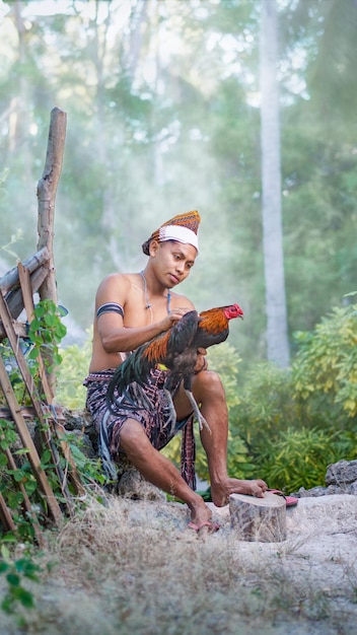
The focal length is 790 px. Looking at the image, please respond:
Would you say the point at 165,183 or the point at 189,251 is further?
the point at 165,183

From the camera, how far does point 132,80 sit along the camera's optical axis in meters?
17.0

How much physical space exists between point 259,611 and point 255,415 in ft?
17.9

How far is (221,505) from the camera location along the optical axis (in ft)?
13.5

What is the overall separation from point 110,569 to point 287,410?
544 centimetres

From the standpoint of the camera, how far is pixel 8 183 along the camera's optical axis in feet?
50.6

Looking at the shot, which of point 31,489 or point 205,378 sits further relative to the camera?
point 205,378

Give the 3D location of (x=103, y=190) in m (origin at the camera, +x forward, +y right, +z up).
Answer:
(16.06, -1.51, 2.59)

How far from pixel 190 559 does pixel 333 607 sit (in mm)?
563

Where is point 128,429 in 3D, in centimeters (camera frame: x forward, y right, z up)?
(373, -24, -53)

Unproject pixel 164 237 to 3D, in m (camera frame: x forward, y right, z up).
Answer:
(4.09, -0.07, 0.41)

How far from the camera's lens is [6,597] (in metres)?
2.23

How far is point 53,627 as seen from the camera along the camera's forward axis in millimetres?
2232

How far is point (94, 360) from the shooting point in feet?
13.3

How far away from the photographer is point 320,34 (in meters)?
13.6

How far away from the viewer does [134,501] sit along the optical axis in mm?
4051

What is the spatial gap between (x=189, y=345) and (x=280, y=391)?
183 inches

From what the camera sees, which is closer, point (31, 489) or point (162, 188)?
point (31, 489)

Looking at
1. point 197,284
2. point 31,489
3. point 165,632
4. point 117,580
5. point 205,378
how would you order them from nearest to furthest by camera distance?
point 165,632
point 117,580
point 31,489
point 205,378
point 197,284

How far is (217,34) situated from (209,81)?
1.00 meters

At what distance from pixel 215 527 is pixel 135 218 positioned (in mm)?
12944

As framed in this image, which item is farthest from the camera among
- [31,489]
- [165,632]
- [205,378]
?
[205,378]

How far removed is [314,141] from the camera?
15.8m
